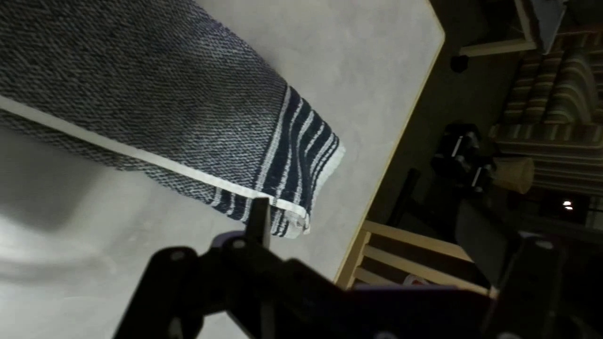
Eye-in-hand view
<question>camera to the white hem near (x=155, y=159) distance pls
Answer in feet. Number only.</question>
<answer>0.8</answer>
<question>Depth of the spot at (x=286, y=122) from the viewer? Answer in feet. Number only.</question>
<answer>1.0</answer>
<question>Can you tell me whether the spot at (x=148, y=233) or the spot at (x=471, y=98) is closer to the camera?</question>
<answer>spot at (x=148, y=233)</answer>
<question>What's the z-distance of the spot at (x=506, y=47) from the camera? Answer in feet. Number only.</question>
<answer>6.8</answer>
